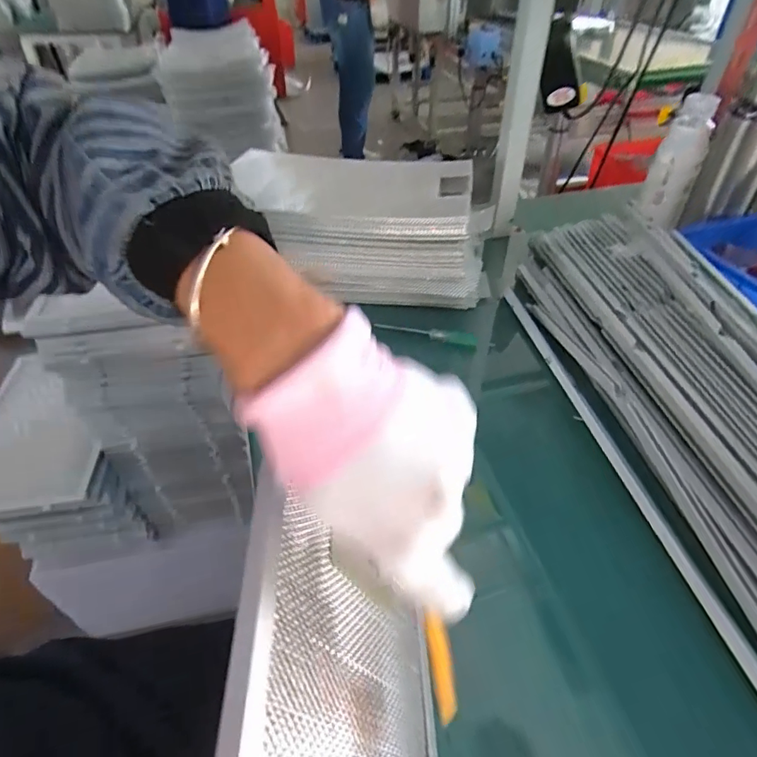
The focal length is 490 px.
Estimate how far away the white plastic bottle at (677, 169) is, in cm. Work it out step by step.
Opposite edges: (708, 93), (651, 224)
Real size ≈ 20.9 cm
Size in pixels = √((708 - 651)² + (224 - 93)²) = 143 px
Depth = focal length · real size / size in pixels = 490 · 20.9 / 143 = 71.6 cm
